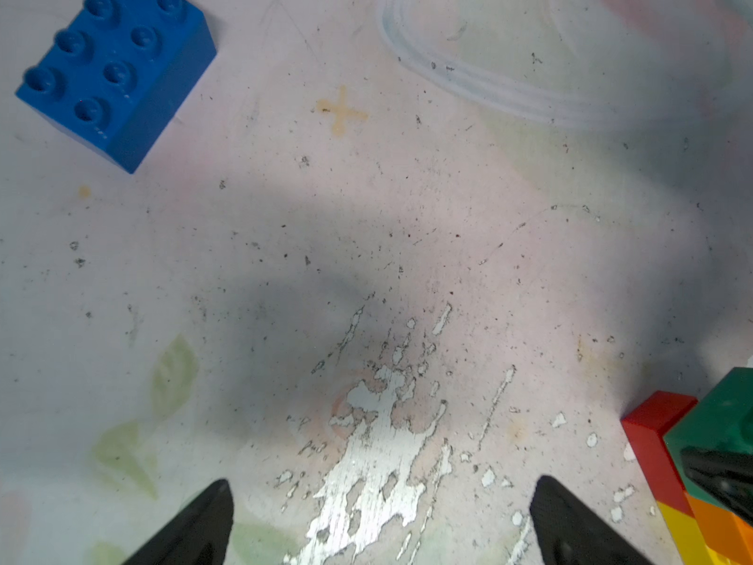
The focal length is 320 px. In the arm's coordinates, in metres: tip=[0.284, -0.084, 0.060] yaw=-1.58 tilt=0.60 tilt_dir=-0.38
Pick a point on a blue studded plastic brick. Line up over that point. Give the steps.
Blue studded plastic brick: at (115, 77)
Spot straight below the gripper: (355, 428)
Offset right in the picture ≈ -0.093 m
Offset up in the picture ≈ 0.129 m
Picture right, in the arm's axes = (cos(yaw), sin(yaw)) = (cos(-1.58), sin(-1.58)) = (-0.009, -1.000)
Picture up, in the arm's axes = (-sin(yaw), cos(yaw)) = (1.000, -0.009)
Move = offset right * picture right + offset up * picture up = -0.093 * (-0.009, -1.000) + 0.129 * (1.000, -0.009) = (0.130, 0.092) m
New position = tip + move = (0.284, -0.084) + (0.130, 0.092) = (0.414, 0.008) m
Distance to move = sqrt(0.130^2 + 0.092^2) = 0.159 m
Lined up before moving (within 0.02 m)? 0.159 >= 0.02, so no
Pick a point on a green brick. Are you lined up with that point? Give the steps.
Green brick: at (748, 416)
Spot straight below the gripper: (355, 428)
Offset right in the picture ≈ 0.170 m
Offset up in the picture ≈ 0.006 m
Picture right, in the arm's axes = (cos(yaw), sin(yaw)) = (cos(-1.58), sin(-1.58)) = (-0.009, -1.000)
Picture up, in the arm's axes = (-sin(yaw), cos(yaw)) = (1.000, -0.009)
Move = offset right * picture right + offset up * picture up = 0.170 * (-0.009, -1.000) + 0.006 * (1.000, -0.009) = (0.004, -0.170) m
New position = tip + move = (0.284, -0.084) + (0.004, -0.170) = (0.288, -0.254) m
Distance to move = sqrt(0.004^2 + (-0.170)^2) = 0.170 m
Lined up (within 0.02 m)? 0.170 >= 0.02, so no
